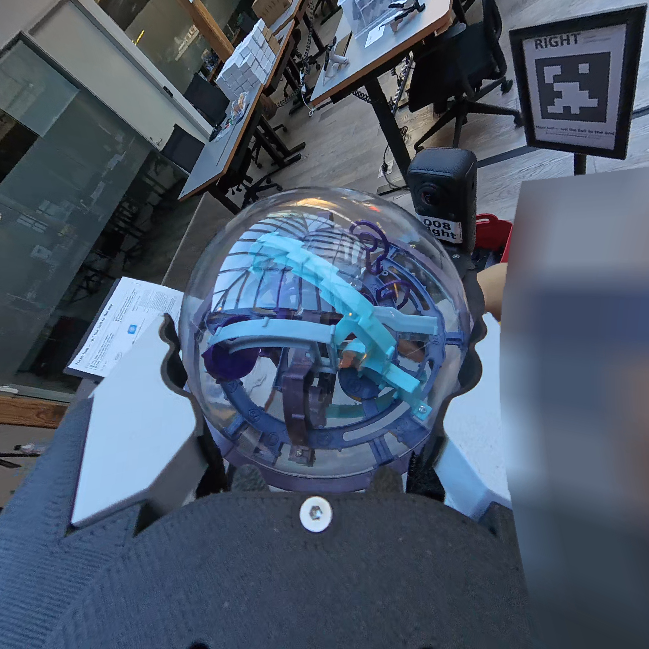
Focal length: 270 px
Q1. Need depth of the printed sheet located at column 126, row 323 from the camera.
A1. Depth: 0.76m.

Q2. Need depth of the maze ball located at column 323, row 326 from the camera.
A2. Depth: 0.10m.

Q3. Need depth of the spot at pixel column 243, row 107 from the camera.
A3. Depth: 2.56m.

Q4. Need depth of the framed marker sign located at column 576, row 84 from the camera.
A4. Depth: 0.59m.

